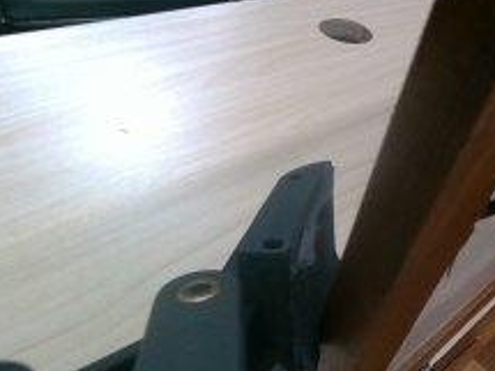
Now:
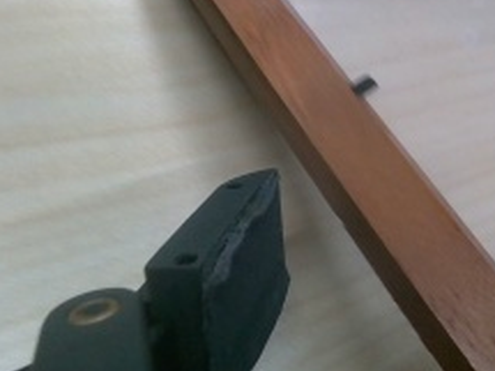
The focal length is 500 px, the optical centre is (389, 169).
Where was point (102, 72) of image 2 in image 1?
[13, 313]
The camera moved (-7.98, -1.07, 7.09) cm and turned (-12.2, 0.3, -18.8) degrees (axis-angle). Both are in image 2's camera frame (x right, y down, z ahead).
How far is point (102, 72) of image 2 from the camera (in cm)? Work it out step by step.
Same point in image 1: (13, 313)
Lens distortion: small
Without the rotation = (13, 313) rotated by (12.2, -0.3, 18.8) degrees = (4, 79)
Disparity in x = 4 - 102 = -98 px
Pixels from centre = 4 - 389 = -385 px
Depth = (focal length × move right - pixels from centre × move ahead) / disparity = (500 × (-7.98) - (-385) × 7.09) / (-98) = (-3990 - (-2729.65)) / (-98) = -1260.35 / (-98) = 12.9 cm
